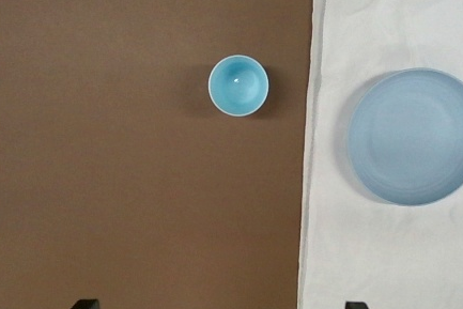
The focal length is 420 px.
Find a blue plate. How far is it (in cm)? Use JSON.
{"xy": [417, 126], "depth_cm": 60.2}
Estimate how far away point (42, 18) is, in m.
0.592
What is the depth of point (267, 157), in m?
0.622
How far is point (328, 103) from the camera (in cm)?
60.5
